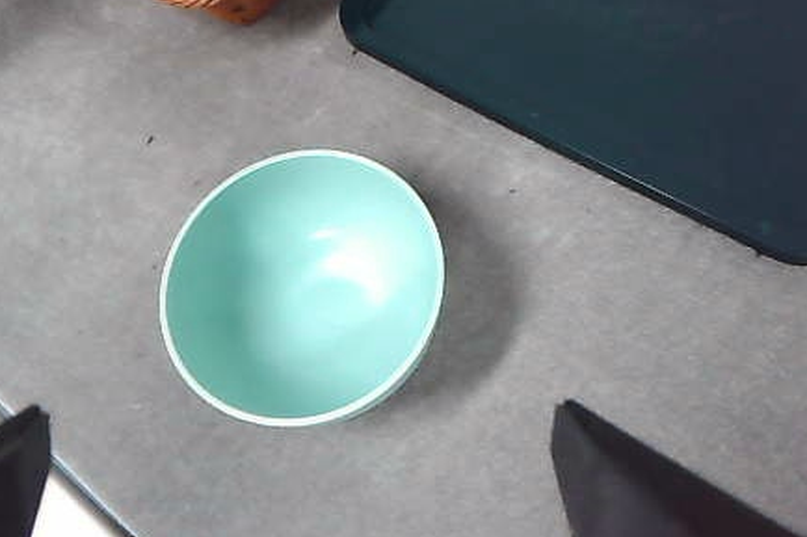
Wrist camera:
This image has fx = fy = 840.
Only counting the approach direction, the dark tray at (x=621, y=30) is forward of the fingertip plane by 12.0 in.
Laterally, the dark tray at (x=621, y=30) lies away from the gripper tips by 6.0 in right.
